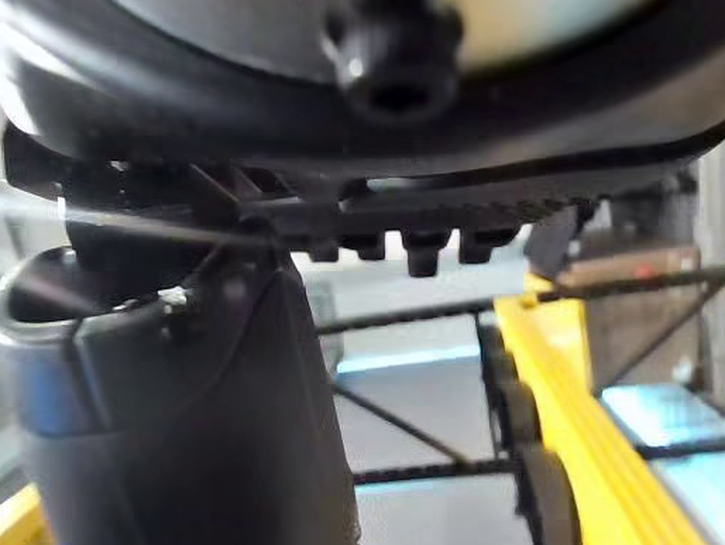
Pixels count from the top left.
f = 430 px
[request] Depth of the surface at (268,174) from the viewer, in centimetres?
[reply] approximately 7.0 centimetres
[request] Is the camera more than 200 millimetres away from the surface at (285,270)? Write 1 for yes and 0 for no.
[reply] 0
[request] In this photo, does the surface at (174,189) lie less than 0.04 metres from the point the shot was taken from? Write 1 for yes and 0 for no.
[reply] 0
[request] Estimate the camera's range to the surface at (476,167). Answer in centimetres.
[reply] approximately 6.4 centimetres
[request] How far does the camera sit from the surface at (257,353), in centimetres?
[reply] approximately 6.6 centimetres
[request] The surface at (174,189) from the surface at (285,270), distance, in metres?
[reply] approximately 0.022 metres
